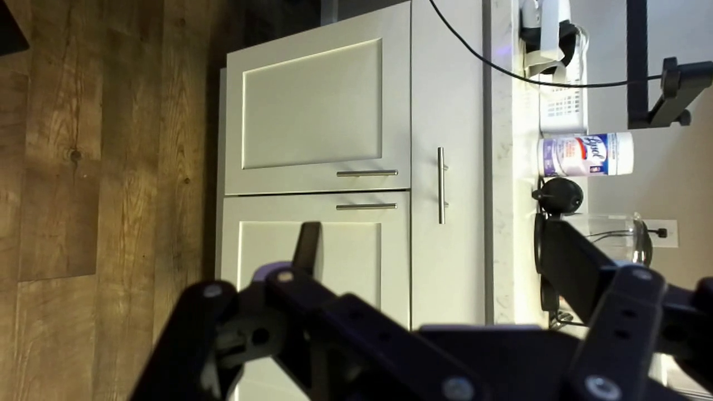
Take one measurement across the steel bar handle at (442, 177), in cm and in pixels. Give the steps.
Physical span ~ 15.3 cm
Endpoints: (442, 147), (443, 223)
Span in the image = sqrt((443 - 442)**2 + (223 - 147)**2) = 76 px
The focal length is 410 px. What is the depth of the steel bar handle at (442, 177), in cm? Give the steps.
Distance from the camera = focal length * physical span / span in the image = 410 * 15.3 / 76 = 82.5 cm
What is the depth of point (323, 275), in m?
1.01
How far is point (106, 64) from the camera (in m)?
1.02
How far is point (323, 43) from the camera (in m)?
1.03
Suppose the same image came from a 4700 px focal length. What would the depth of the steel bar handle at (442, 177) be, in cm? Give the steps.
Distance from the camera = focal length * physical span / span in the image = 4700 * 15.3 / 76 = 946.2 cm
